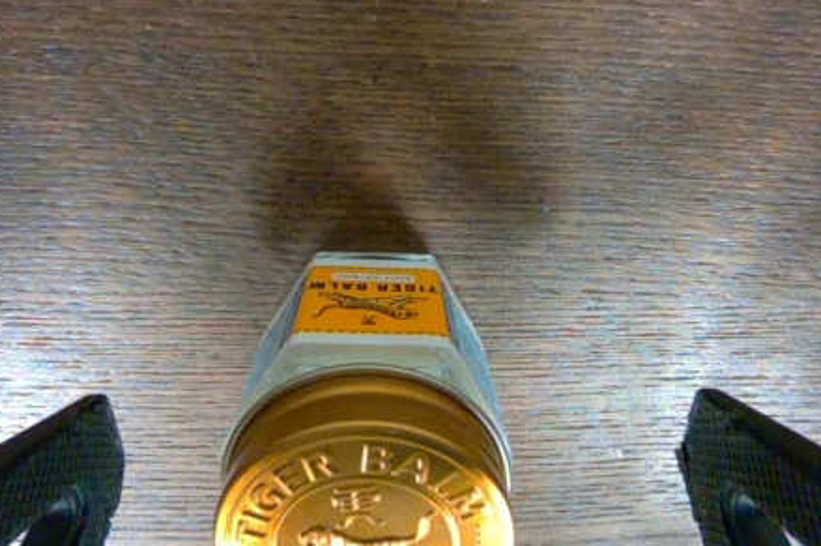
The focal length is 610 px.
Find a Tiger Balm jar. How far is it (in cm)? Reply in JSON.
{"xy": [365, 453], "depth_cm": 7.4}
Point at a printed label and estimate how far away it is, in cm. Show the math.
Location: (361, 300)
Endpoints: (301, 297), (445, 302)
Apparent size = √((445 − 301)² + (302 − 297)²) = 144 px
Actual size ≈ 2.4 cm
Distance = focal length × actual size ÷ apparent size = 610 × 2.4 ÷ 144 = 10.2 cm
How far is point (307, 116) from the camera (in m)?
0.113
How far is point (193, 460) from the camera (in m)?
0.139
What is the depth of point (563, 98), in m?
0.112
